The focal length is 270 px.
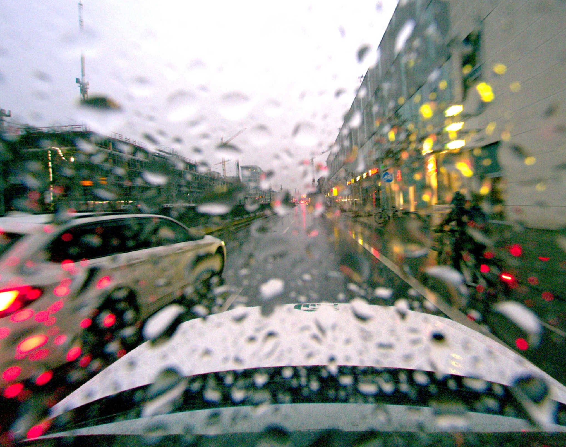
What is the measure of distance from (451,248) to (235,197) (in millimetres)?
43062

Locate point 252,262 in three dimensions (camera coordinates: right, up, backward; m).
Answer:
(-0.76, -0.99, -7.44)

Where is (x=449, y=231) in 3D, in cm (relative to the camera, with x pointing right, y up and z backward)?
(251, -12, -383)

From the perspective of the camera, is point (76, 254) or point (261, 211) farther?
point (261, 211)

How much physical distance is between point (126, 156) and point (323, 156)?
60.2 meters

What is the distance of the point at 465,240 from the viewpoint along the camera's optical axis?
3579 millimetres

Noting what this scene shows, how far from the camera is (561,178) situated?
773cm

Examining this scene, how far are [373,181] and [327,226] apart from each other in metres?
28.9

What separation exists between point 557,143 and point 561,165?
0.74 meters

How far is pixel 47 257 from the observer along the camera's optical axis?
245 cm

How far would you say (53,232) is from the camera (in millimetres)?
2672

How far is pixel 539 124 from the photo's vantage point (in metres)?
8.30

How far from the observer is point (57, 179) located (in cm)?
5539

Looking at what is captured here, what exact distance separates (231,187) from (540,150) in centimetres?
4075

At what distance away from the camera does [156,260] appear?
3.75m

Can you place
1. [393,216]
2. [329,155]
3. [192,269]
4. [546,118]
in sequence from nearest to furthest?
[192,269] → [546,118] → [393,216] → [329,155]

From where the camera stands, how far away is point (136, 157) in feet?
266

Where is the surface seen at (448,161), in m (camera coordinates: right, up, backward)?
(9.96, 3.66, -15.04)

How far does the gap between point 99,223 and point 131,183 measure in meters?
85.5

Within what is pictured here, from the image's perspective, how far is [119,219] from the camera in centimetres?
352

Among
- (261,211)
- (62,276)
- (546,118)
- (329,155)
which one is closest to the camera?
(62,276)

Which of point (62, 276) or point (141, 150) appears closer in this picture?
point (62, 276)

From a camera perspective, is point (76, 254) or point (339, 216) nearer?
point (76, 254)
